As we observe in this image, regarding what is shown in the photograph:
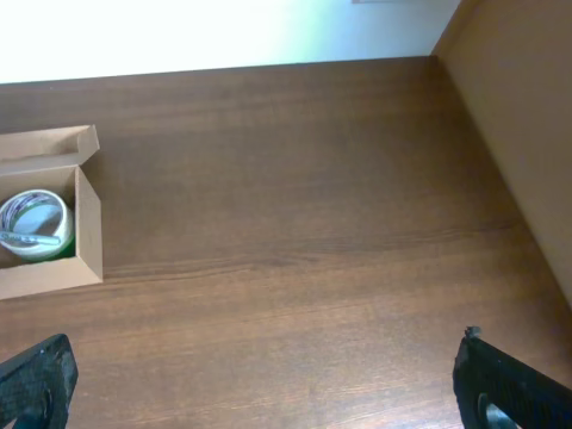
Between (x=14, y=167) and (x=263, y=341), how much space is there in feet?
1.399

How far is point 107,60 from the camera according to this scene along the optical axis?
68.6 cm

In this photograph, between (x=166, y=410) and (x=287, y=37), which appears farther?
(x=287, y=37)

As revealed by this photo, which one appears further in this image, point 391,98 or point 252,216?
point 391,98

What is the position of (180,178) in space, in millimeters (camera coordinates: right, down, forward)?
(-174, -60, 630)

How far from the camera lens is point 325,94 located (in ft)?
2.491

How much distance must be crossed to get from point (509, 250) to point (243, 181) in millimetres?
448

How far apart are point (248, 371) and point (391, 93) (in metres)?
0.587

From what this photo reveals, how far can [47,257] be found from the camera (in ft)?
1.602

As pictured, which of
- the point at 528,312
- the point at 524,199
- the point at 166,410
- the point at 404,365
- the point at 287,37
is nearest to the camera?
the point at 166,410

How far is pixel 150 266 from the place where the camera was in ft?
1.820

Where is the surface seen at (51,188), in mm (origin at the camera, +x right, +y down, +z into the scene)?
(-330, -36, 526)

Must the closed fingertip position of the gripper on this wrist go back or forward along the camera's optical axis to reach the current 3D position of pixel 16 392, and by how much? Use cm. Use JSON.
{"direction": "back", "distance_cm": 2.5}

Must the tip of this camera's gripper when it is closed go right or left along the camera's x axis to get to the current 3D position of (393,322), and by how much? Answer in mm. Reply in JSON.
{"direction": "right", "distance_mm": 159}

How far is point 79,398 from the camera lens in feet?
1.526

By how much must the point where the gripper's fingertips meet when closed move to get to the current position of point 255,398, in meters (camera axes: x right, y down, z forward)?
(-0.034, 0.201, 0.399)

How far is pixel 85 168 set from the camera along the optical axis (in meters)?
0.616

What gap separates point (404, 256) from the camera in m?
0.615

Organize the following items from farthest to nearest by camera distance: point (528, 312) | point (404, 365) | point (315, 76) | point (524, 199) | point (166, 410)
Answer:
point (315, 76), point (524, 199), point (528, 312), point (404, 365), point (166, 410)

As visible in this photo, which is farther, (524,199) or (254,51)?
(254,51)

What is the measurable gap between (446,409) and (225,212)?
41.2 cm

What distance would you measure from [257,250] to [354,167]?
0.768ft

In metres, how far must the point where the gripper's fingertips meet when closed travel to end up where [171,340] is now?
0.464

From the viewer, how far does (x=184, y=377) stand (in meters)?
0.494

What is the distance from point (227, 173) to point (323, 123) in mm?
211

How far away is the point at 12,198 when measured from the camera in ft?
1.606

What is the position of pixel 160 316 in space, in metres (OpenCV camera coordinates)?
(-0.174, 0.140, 0.524)
